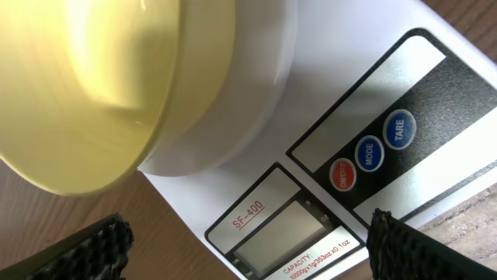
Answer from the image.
Depth-wise, along the approach, the white scale at (375, 139) lies in front of the fingers by 2 cm.
Distance from the fingertips to the pale yellow bowl at (90, 64): 11 cm.
The gripper is lined up with the white scale at (375, 139) once it moves 5 cm right and 3 cm up.
